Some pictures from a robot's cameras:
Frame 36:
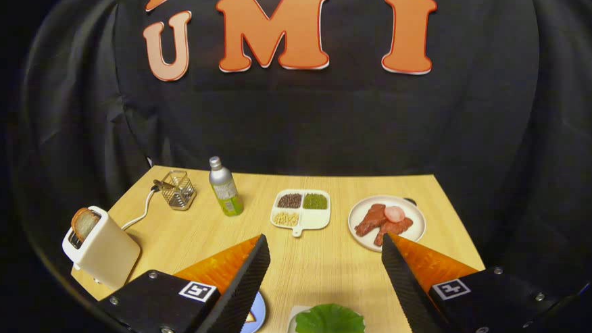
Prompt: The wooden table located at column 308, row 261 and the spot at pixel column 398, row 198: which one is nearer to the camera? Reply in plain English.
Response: Pretty sure it's the wooden table located at column 308, row 261.

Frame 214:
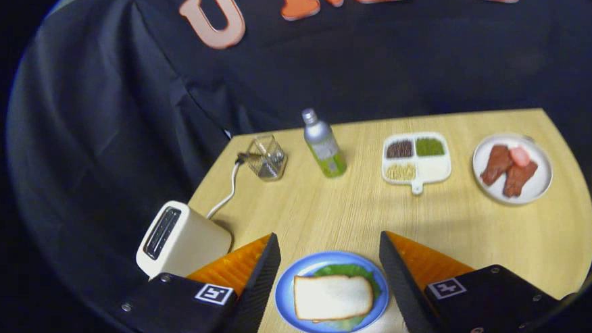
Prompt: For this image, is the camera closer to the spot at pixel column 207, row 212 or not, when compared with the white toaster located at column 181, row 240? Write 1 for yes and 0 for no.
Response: 0

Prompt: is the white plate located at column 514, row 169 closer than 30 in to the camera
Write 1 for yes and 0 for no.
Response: 1

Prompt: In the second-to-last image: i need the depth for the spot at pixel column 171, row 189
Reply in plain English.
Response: 23.9 in.

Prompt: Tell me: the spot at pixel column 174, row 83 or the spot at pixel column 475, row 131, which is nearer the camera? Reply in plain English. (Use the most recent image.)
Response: The spot at pixel column 475, row 131.

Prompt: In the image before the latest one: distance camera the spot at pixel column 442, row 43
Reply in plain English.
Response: Roughly 17.7 in.

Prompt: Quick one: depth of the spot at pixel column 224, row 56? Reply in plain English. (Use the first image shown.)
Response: 24.7 in.

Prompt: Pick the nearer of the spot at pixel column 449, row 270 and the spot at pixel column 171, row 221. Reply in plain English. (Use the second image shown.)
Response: The spot at pixel column 449, row 270 is the nearer one.

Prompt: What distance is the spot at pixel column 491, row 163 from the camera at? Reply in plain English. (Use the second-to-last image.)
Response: Roughly 24.3 in from the viewpoint.

